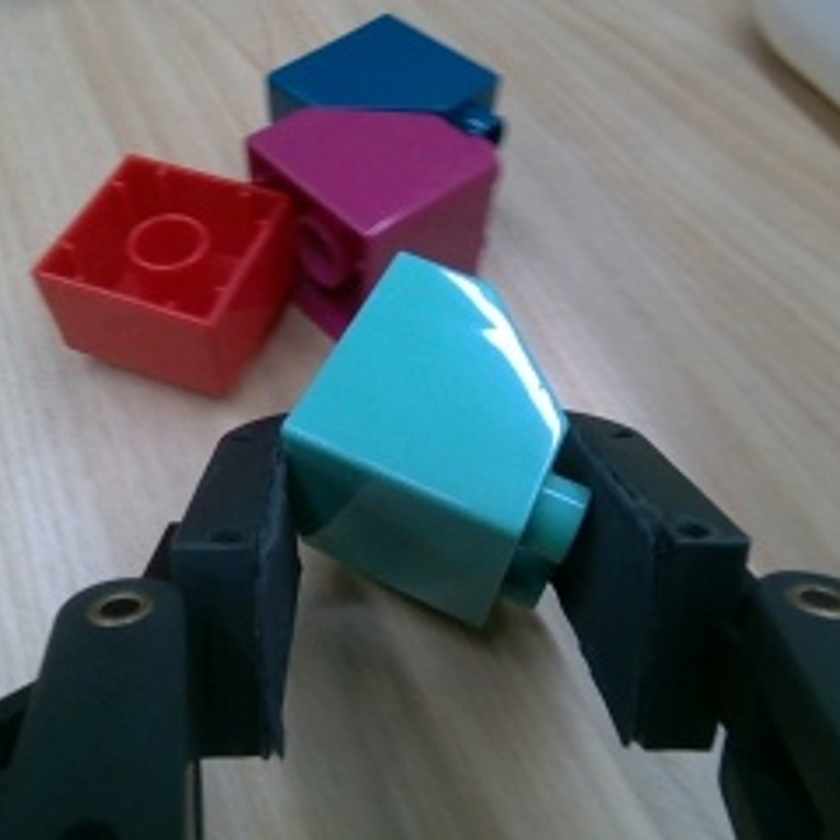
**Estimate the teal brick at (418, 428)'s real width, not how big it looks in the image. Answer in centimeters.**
I'd estimate 3.0 centimeters.

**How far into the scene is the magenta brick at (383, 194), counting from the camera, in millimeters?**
Approximately 117 millimeters.

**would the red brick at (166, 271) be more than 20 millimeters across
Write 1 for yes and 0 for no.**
1

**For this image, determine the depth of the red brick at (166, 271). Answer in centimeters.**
Maybe 12.0 centimeters.

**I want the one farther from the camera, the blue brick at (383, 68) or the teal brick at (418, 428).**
The blue brick is further away.

